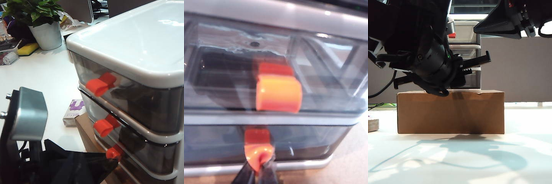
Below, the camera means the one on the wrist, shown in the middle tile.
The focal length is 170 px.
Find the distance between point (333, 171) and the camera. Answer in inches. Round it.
Estimated at 9 inches.

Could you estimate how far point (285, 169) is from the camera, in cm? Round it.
Roughly 22 centimetres from the viewpoint.

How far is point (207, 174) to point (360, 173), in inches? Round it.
Approximately 8 inches.

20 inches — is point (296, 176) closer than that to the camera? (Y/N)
Y.

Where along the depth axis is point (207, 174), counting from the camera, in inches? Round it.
The depth is 8 inches.

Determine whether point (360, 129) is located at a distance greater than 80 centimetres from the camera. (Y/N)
N.

